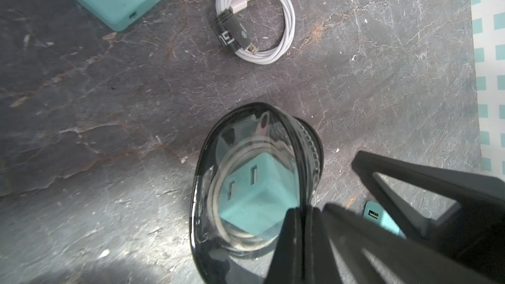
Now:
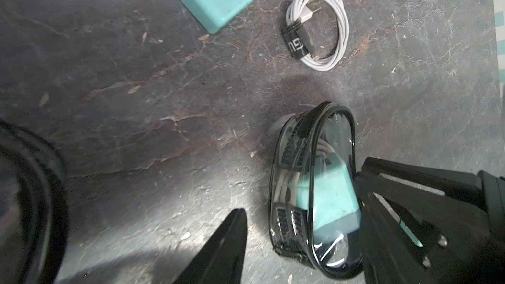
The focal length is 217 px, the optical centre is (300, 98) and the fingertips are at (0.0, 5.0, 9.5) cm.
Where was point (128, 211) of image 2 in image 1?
[25, 236]
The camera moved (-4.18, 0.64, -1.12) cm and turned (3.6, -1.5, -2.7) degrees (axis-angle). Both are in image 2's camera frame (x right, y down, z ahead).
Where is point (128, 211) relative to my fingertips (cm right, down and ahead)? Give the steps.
Same point in image 1: (25, 236)
Lens distortion: small
Without the rotation = (25, 236) rotated by (-3.6, 1.5, 2.7) degrees = (22, 238)
Shift in x = 22 - 128 = -106 px
Pixels from centre = 22 - 300 = -278 px
Depth = (focal length * move right - pixels from centre * move ahead) / shift = (217 * (-4.18) - (-278) * (-1.12)) / (-106) = (-907.06 - 311.36) / (-106) = -1218.42 / (-106) = 11.5 cm
Right of the camera ~ -9.1 cm
Down from the camera ~ 5.6 cm
Offset = (right, down, depth) - fingertips = (-9.1, 5.6, 11.5) - (0.0, 5.0, 9.5) = (-9.1, 0.6, 2.0) cm
Between the fingers? no
